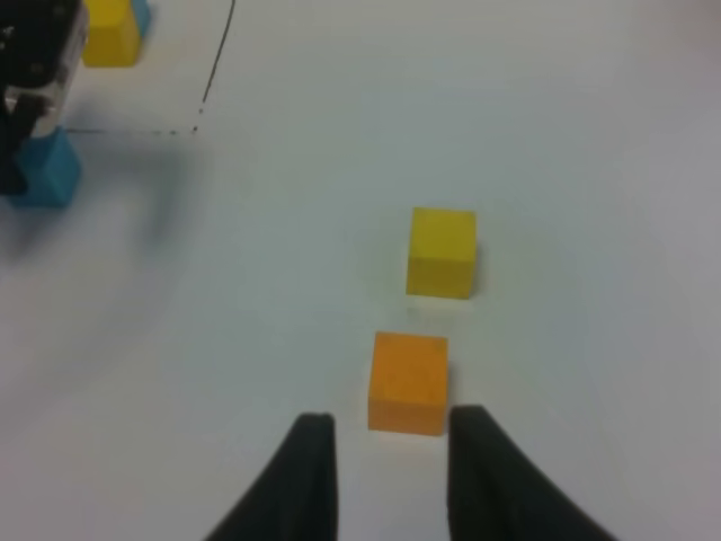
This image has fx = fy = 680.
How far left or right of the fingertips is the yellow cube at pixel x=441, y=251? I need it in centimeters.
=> 5.3 centimeters to the right
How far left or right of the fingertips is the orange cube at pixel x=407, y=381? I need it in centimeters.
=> 2.7 centimeters to the right
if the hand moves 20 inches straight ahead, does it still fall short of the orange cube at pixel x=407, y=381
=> nope
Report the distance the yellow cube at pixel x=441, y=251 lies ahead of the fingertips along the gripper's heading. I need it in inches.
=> 11.2 inches
